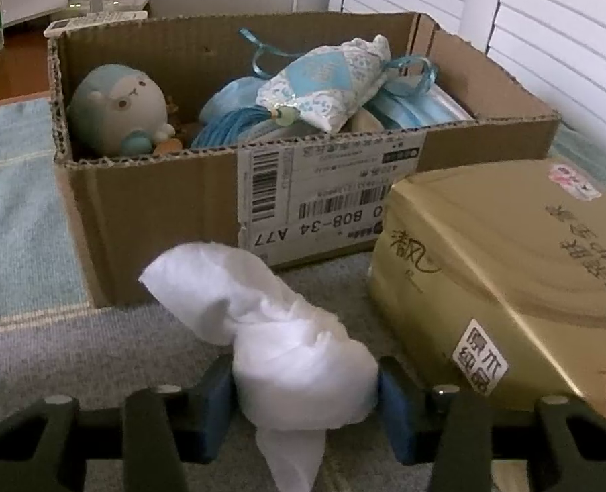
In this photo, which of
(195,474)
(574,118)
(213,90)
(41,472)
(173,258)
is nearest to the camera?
(41,472)

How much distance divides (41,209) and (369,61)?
18.0 centimetres

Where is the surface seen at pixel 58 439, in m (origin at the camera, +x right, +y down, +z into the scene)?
(-0.043, 0.034, 0.075)

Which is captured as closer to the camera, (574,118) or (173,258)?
(173,258)

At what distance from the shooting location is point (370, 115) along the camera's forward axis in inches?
9.69

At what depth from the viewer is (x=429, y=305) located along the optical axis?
0.522 feet

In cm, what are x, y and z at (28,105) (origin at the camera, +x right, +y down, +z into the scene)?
(-19.3, -9.9, 30.5)

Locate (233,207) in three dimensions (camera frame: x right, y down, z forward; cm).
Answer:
(-2.4, -1.3, 17.2)

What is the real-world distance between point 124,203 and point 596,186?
0.178 metres

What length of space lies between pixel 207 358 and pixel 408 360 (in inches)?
2.90

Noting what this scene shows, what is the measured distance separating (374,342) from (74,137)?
0.170 meters

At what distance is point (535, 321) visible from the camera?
121 mm

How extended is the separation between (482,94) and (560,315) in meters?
0.179

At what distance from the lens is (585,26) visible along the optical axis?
351 mm

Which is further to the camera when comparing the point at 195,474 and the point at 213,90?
the point at 213,90

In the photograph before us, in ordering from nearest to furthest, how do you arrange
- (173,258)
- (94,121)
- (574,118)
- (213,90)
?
1. (173,258)
2. (94,121)
3. (213,90)
4. (574,118)

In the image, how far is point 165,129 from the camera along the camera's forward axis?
23.1 cm

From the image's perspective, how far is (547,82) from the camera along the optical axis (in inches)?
16.12

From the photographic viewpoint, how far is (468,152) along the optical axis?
0.200 m

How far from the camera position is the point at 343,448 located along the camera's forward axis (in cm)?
15.2

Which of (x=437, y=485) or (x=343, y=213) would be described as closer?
(x=437, y=485)

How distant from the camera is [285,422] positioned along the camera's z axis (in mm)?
130

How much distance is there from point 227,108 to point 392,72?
0.092 meters
